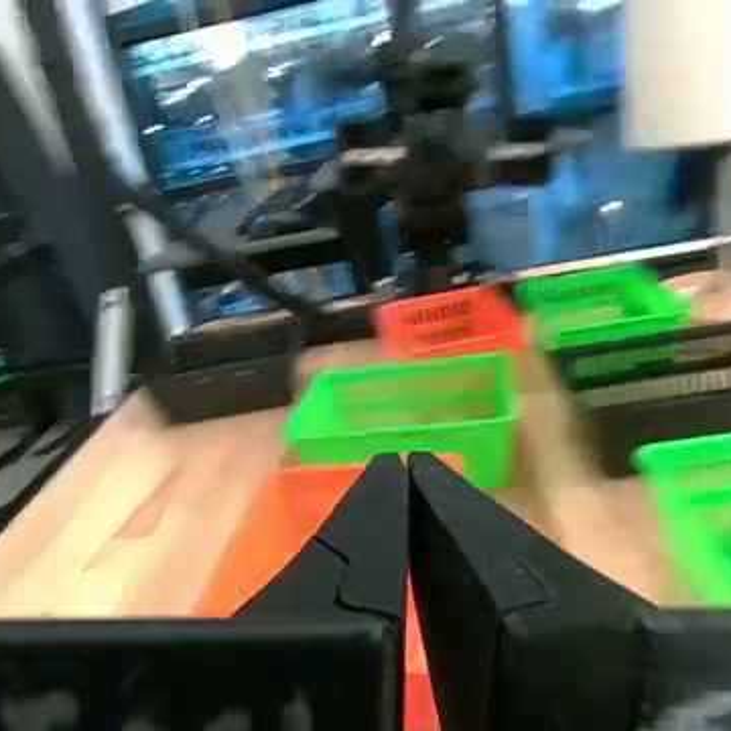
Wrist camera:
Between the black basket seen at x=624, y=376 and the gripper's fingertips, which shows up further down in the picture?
In the picture, the gripper's fingertips appear further down.
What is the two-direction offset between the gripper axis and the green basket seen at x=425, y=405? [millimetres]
Shift 49 millimetres to the right and 152 millimetres down.
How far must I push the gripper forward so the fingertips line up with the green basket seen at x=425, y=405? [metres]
0.371 metres more.
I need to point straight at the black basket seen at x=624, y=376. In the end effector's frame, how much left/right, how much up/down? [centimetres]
The sideways and vertical offset from the gripper's axis to the black basket seen at x=624, y=376 is 19.1 centimetres to the right and 12.1 centimetres down.
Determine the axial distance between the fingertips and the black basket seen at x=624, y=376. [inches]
Approximately 13.9 inches.
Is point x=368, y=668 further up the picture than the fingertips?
No.
